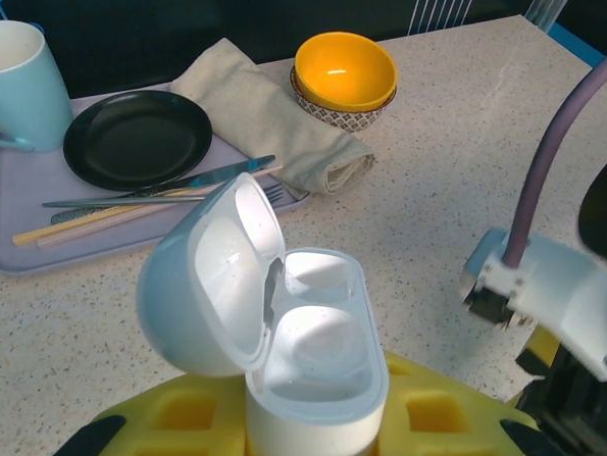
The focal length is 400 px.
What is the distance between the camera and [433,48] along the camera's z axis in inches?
23.78

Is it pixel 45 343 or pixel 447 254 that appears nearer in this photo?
pixel 45 343

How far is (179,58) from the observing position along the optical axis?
0.498m

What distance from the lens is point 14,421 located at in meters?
0.281

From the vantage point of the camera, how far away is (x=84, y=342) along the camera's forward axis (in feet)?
1.037

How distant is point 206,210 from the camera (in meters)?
0.069

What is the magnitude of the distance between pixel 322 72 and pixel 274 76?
0.308 ft

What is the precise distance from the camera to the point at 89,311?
0.331 metres

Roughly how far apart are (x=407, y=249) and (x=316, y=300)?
1.089 ft

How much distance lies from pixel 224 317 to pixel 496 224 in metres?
0.418

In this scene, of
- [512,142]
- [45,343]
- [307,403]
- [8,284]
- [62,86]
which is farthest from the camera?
[512,142]

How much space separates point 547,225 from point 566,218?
0.029 meters

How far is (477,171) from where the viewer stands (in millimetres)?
460

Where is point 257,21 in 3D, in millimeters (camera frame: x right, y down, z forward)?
(-59, -264, 506)

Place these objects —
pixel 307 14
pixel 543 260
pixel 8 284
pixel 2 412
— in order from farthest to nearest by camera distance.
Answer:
pixel 307 14
pixel 8 284
pixel 2 412
pixel 543 260

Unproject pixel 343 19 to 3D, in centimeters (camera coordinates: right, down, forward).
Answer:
(5.6, -29.4, 55.9)

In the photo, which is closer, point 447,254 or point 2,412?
point 2,412

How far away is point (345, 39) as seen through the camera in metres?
0.450

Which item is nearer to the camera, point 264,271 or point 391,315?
point 264,271

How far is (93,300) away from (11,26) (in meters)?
0.272

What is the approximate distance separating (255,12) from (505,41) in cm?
41.1

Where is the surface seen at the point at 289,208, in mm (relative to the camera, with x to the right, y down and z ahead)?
(-14, -19, 399)

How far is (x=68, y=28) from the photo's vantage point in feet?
1.373
